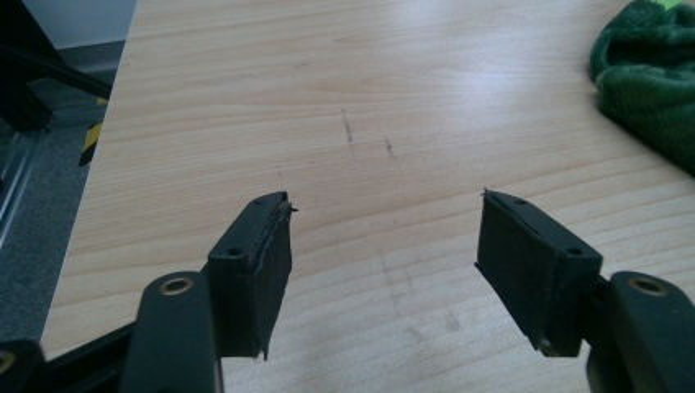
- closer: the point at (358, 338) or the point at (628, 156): The point at (358, 338)
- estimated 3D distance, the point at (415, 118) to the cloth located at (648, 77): 12.6 cm
